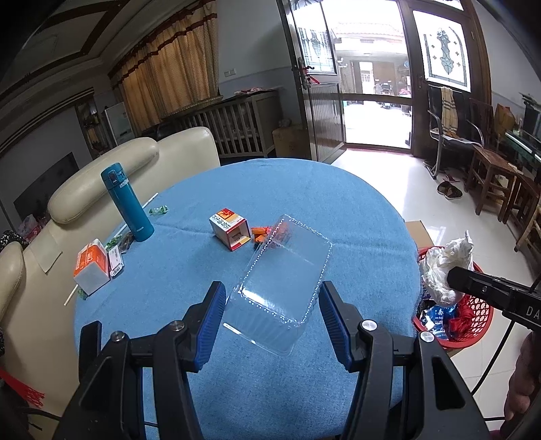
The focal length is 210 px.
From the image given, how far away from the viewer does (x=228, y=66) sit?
2.128 meters

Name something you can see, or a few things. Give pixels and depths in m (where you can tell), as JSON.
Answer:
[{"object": "green candy wrapper", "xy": [159, 211], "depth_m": 0.610}, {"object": "teal bottle", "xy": [127, 203], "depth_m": 0.440}, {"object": "clear plastic container", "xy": [287, 271]}, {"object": "blue round table", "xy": [304, 190], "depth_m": 0.537}, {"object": "cream sofa", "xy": [135, 159], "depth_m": 0.646}, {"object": "red basket", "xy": [480, 311]}]

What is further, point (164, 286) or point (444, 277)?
point (164, 286)

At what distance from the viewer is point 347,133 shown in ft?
8.032

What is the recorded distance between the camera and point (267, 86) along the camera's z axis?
85.38 inches

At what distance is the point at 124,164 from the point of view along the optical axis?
0.605 meters

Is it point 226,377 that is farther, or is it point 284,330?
point 226,377

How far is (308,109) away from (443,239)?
143.0 centimetres

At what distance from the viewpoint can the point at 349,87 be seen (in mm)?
1984

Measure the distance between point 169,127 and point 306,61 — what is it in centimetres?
241.2

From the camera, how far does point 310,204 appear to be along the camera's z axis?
48.3cm

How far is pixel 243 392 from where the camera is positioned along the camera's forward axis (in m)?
0.200

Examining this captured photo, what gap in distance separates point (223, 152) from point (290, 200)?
2.134 metres

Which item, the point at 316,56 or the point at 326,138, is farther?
the point at 326,138

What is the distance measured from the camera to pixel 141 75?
244.4cm

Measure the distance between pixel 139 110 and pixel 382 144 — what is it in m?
4.331

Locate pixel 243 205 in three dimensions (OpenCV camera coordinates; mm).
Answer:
(-69, -69, 534)

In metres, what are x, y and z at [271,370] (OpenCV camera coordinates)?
(0.001, 0.172, 0.219)
